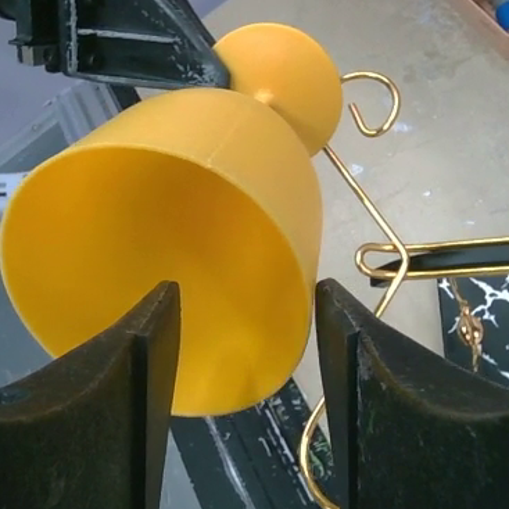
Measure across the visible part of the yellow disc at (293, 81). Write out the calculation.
Physical size ≈ 6.6 cm
Opposite edges: (234, 31), (339, 120)
Size in the image = √((339 − 234)² + (120 − 31)²) = 138 px
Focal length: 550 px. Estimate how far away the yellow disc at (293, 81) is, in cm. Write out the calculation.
Depth = focal length × physical size / size in the image = 550 × 6.6 / 138 = 26.3 cm
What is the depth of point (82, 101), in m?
0.807
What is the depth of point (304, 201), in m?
0.151
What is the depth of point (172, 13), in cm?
25.8
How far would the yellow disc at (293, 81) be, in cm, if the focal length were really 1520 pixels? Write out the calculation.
Depth = focal length × physical size / size in the image = 1520 × 6.6 / 138 = 72.7 cm
